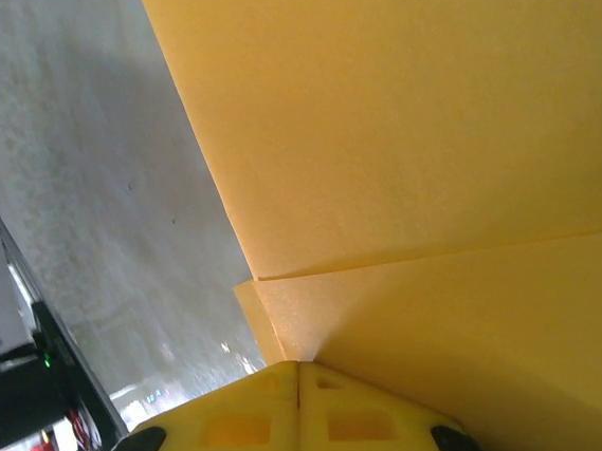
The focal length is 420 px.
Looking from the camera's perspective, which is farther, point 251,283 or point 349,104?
point 251,283

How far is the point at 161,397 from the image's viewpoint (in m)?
0.188

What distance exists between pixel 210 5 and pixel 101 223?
0.135 meters

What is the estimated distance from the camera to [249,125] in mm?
84

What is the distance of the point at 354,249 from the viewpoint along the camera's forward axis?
7.3cm

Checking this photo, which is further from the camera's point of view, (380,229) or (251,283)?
(251,283)

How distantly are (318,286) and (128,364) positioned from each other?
17.7 cm

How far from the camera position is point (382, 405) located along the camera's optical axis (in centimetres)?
7.0

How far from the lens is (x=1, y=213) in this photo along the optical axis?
0.480 meters

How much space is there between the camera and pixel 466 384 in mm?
63

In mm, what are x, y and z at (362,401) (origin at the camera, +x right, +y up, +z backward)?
(11, -31, -72)

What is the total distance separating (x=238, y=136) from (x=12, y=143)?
0.314 meters

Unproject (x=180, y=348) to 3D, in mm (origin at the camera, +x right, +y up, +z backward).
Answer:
(-45, -45, -153)

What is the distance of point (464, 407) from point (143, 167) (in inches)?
4.51

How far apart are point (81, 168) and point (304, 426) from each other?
0.171 m

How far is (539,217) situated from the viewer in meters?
0.049

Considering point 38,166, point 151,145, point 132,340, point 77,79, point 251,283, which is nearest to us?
point 251,283

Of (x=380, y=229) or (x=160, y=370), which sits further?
(x=160, y=370)

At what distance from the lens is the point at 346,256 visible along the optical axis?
0.244ft

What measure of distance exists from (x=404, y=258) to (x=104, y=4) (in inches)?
4.82

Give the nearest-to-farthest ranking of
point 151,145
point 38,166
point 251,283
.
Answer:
point 251,283 → point 151,145 → point 38,166

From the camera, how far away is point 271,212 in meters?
0.087

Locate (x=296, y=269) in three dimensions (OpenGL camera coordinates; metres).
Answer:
(-0.001, -0.009, -0.085)
